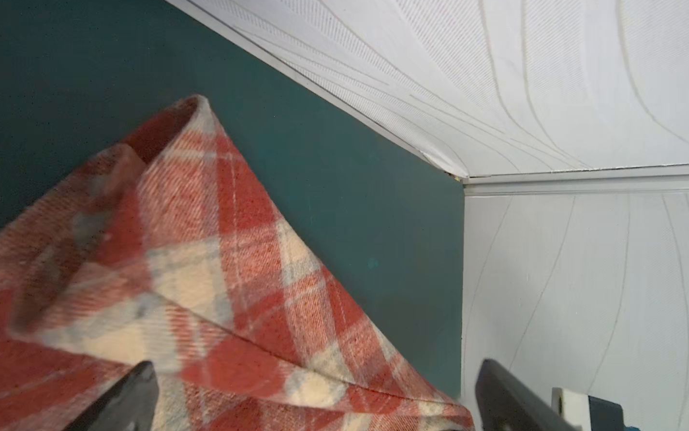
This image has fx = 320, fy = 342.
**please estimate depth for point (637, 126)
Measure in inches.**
Its depth is about 14.0 in.

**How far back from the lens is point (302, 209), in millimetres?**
About 269 mm from the camera.

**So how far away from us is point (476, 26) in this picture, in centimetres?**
Its depth is about 21.4 cm.

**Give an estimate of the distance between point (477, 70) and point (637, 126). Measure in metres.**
About 0.212 m.

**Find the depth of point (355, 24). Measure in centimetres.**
About 21.8 cm.

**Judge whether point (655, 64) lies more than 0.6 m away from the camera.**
No

